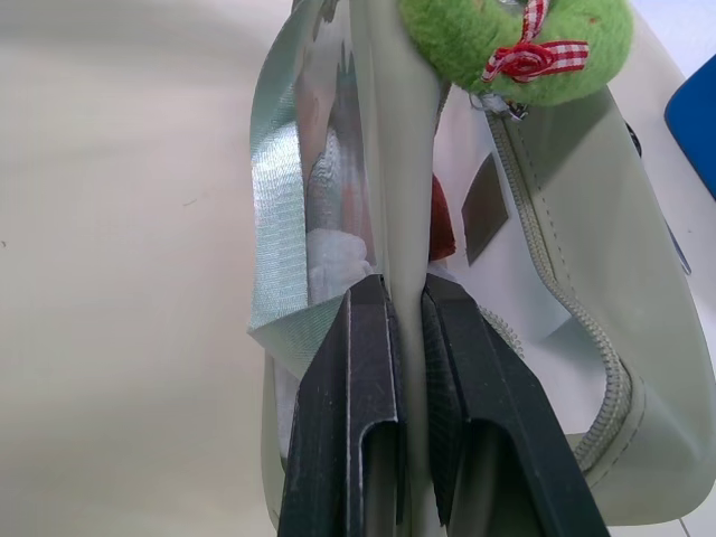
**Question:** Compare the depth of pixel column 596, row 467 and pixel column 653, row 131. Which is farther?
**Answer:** It's pixel column 653, row 131.

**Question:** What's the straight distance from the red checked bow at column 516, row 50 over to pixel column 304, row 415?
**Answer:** Around 9cm, point to point.

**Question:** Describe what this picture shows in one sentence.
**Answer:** A dark two-fingered gripper grasps the strap of an open pale bag with a zipper, which has a fuzzy green ornament with a checked bow on it and lies on a light surface.

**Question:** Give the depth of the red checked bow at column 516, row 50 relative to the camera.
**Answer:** The depth is 10cm.

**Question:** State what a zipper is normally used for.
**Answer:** It is used to open and close things such as bags and clothes.

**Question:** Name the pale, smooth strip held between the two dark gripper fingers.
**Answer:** It is the strap or handle of a bag.

